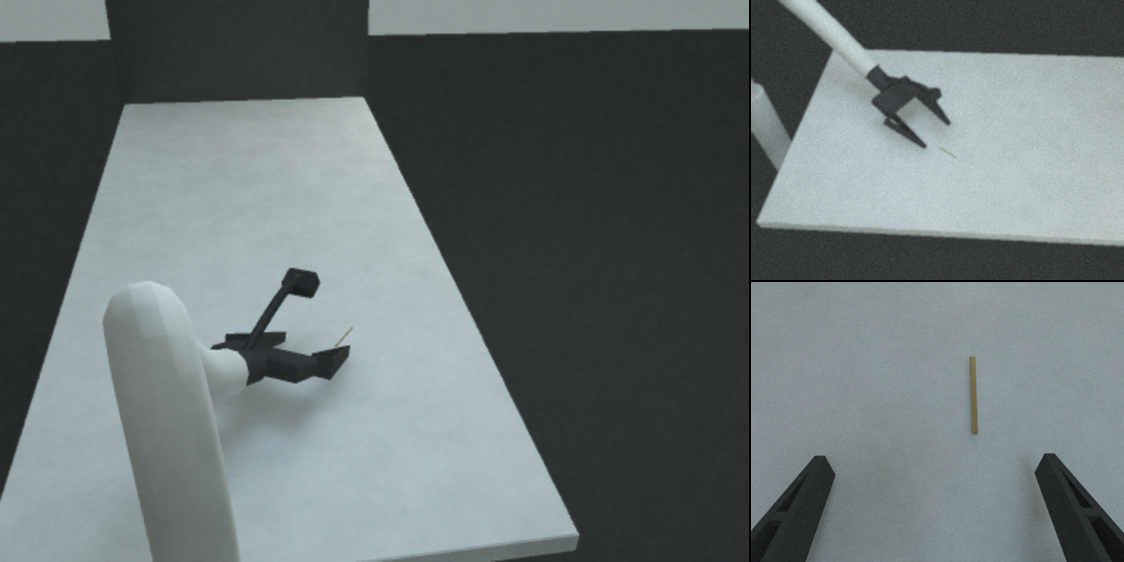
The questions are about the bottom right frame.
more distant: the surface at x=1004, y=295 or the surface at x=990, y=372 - The surface at x=1004, y=295.
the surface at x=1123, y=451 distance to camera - 132 mm.
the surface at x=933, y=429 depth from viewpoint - 129 mm.
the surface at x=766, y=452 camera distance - 117 mm.
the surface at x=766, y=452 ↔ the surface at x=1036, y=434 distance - 152 mm.
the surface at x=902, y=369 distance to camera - 143 mm.
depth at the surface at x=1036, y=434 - 132 mm.
